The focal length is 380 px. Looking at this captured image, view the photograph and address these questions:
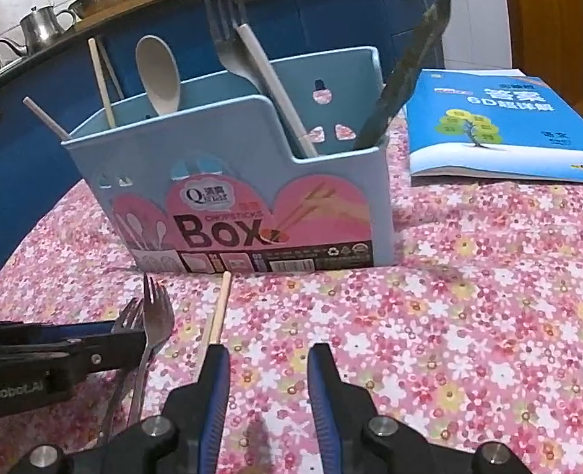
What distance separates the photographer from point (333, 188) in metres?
0.183

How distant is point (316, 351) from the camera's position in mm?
115

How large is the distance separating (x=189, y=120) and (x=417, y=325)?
144 mm

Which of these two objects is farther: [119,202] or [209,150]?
[119,202]

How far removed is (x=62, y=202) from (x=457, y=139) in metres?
0.412

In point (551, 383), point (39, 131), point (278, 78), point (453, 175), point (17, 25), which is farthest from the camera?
point (17, 25)

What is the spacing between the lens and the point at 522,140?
27.1 centimetres

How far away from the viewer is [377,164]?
176 mm

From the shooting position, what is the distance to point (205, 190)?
0.635 feet

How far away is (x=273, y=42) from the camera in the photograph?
30.51 inches

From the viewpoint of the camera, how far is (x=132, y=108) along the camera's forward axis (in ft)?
0.815

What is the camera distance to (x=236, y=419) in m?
0.152

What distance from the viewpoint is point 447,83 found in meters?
0.399

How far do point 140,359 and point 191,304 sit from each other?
0.046 meters

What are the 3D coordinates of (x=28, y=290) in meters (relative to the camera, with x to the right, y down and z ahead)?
(-0.230, 0.044, 0.274)

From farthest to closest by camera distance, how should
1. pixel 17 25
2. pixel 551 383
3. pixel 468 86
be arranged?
1. pixel 17 25
2. pixel 468 86
3. pixel 551 383

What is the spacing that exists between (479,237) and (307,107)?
0.435ft

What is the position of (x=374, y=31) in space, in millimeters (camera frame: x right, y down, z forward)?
(253, -606, 990)

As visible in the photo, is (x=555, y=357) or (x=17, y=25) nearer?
(x=555, y=357)

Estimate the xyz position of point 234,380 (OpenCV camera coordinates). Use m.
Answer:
(-0.027, 0.068, 0.170)

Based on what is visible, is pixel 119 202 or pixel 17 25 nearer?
pixel 119 202

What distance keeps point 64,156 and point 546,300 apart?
2.201ft

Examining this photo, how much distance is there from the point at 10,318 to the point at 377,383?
290 millimetres
